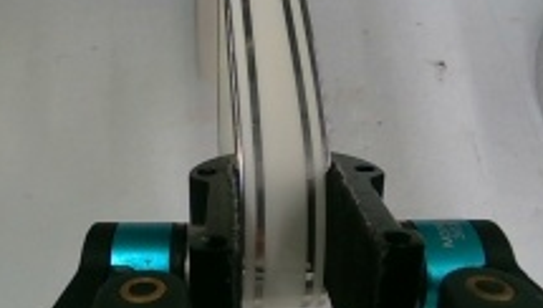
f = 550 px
[request] I'd like the distance from the camera to the strip at 271,107. [centimeters]
[reply] 9.4 cm.
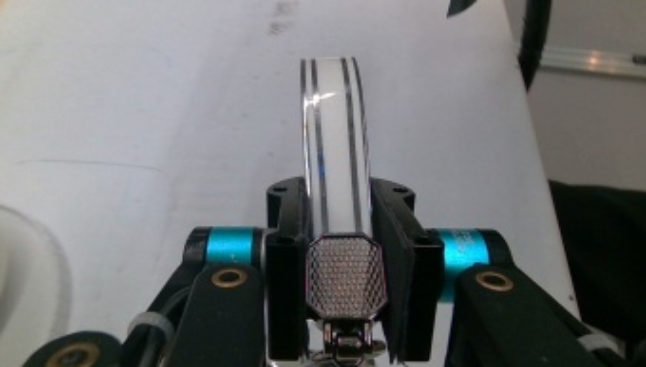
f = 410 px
[request] I'd like the distance from the camera to the striped hair clip at 331,156. [centimeters]
[reply] 9.1 cm.
